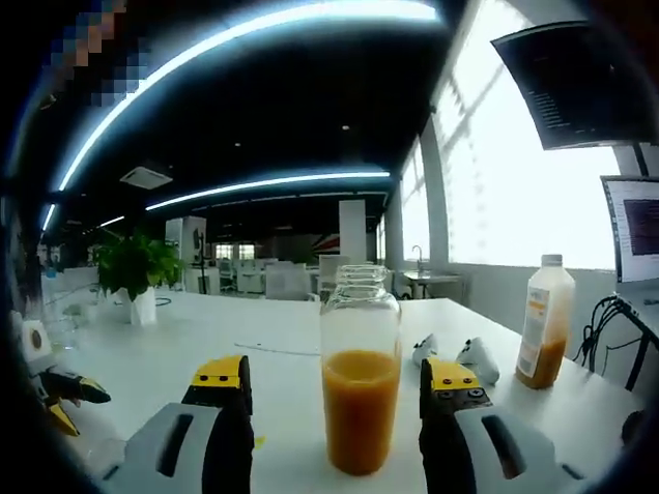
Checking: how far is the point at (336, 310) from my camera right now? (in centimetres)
15.1 centimetres, roughly.
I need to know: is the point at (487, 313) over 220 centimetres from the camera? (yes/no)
No.
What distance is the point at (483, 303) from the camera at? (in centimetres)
119.2 centimetres.
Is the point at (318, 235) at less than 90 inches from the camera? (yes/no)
No.
